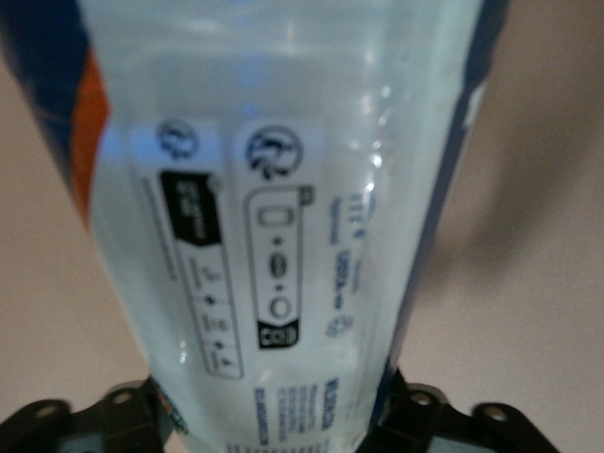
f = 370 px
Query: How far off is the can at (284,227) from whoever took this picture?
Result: It's about 5.9 centimeters away.
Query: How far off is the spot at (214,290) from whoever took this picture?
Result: It's about 6.5 centimeters away.
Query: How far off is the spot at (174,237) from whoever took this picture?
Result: It's about 6.0 centimeters away.
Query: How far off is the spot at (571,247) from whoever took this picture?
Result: It's about 12.2 centimeters away.
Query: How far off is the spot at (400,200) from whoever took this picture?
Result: It's about 6.6 centimeters away.
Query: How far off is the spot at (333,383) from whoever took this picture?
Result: It's about 8.3 centimeters away.
